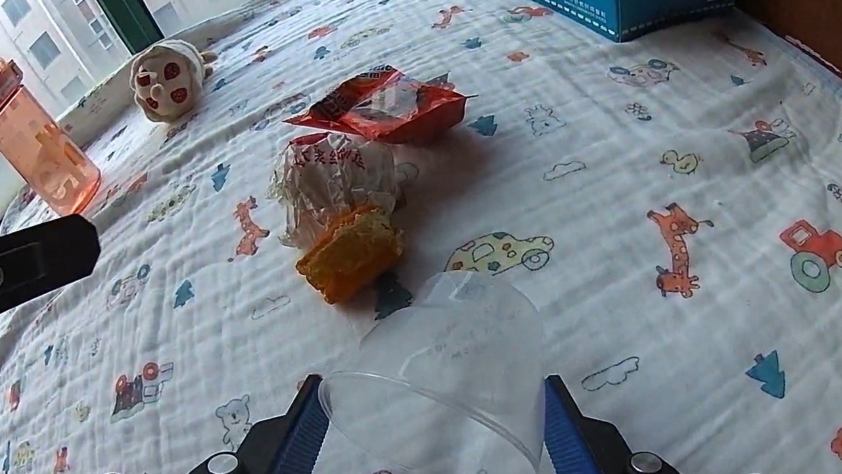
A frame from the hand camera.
Out of the orange wrapper and the red packet, which is closer in? Reply in plain English.
Answer:
The orange wrapper is closest.
Looking at this photo, what's the depth of the bed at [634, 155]? Measure in centimeters. Roughly is fine. Reply in plain English.
Answer:
Close to 18 centimetres.
Width across the orange wrapper, please. Measure in centimeters. Roughly is fine. Reply in plain English.
Answer:
Roughly 4 centimetres.
